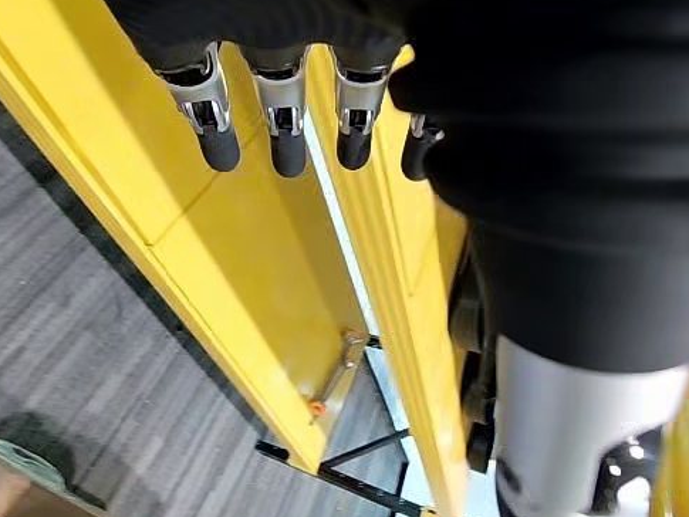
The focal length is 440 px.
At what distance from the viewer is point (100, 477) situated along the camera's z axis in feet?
2.61

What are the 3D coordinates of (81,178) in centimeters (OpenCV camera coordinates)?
(-31.3, -9.6, 51.2)

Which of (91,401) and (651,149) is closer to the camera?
(651,149)

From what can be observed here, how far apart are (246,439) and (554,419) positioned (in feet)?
4.34

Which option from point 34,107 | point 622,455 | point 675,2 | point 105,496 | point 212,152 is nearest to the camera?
point 675,2

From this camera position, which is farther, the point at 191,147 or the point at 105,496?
the point at 105,496

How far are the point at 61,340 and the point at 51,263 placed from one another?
0.421 ft

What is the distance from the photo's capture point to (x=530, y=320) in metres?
0.06

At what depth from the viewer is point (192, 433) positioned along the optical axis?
103.0 centimetres

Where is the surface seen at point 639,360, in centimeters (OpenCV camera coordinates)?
(3.6, 1.3, 5.8)

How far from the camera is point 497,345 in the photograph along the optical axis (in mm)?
69

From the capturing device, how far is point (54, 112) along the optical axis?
474 millimetres

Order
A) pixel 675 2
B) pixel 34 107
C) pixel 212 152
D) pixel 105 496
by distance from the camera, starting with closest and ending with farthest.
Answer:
pixel 675 2 < pixel 212 152 < pixel 34 107 < pixel 105 496

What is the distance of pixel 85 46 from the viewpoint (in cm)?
49.6

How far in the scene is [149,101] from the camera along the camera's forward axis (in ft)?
1.89

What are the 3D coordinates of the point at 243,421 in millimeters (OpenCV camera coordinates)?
(-284, 457, 1225)

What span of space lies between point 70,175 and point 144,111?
4.95 inches

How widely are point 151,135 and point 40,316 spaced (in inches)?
13.31

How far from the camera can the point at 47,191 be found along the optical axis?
2.140 feet

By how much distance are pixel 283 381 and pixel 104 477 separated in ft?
1.24

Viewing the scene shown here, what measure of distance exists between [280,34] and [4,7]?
19.63 inches

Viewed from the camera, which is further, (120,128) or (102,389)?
(102,389)

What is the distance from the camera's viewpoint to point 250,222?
0.78 m
